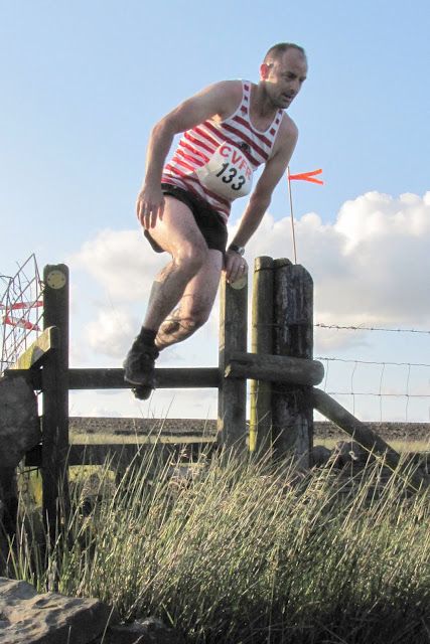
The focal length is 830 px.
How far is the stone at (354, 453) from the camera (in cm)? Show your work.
Endpoints: (336, 453), (368, 453)
Physical size ≈ 28.9 cm
Size in pixels = 368 - 336 = 32 px
Distance = focal length × physical size / size in pixels = 830 × 28.9 / 32 = 749.6 cm
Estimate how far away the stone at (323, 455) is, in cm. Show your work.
Endpoints: (318, 445), (318, 467)
Physical size ≈ 20.3 cm
Size in pixels = 467 - 445 = 22 px
Distance = focal length × physical size / size in pixels = 830 × 20.3 / 22 = 765.9 cm
